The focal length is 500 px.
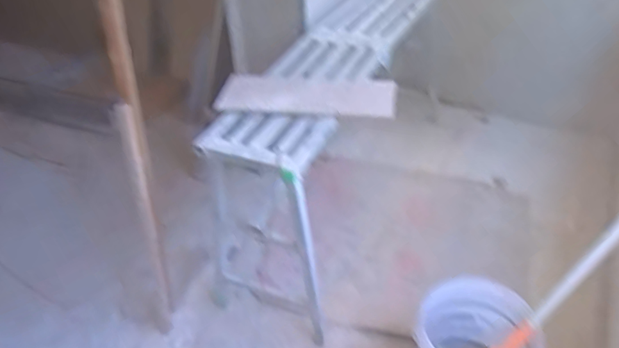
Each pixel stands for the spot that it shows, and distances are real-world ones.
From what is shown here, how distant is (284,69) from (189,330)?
851mm

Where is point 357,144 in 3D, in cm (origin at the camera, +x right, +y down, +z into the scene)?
(21.0, -12.9, 221.1)

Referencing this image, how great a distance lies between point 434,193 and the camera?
197.5 centimetres

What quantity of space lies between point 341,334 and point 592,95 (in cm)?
137.1

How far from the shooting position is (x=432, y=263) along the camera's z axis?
1.680 metres

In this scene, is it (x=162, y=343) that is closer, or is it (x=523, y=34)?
(x=162, y=343)

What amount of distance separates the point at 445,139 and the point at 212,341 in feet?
4.330

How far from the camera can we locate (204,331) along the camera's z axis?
1.540 m

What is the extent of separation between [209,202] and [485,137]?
1212 millimetres

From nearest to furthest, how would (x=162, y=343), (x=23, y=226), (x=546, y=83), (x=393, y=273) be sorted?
(x=162, y=343), (x=393, y=273), (x=23, y=226), (x=546, y=83)

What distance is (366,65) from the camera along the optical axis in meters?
1.471

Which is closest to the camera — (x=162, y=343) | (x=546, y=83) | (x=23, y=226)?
(x=162, y=343)

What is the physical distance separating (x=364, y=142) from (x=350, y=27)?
0.626m

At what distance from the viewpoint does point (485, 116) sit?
2.255 metres

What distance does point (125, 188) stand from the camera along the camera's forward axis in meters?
2.005

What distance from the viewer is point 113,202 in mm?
1945

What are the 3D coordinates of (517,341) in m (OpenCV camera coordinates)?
(0.503, 0.404, 1.213)

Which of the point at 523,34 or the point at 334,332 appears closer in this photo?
the point at 334,332

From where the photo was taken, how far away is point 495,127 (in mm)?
2209

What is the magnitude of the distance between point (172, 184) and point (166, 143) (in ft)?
1.017

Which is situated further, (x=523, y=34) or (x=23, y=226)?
(x=523, y=34)

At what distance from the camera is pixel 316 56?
1542 millimetres

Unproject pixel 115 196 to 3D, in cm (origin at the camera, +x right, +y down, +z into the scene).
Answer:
(-75.4, 8.7, 196.9)
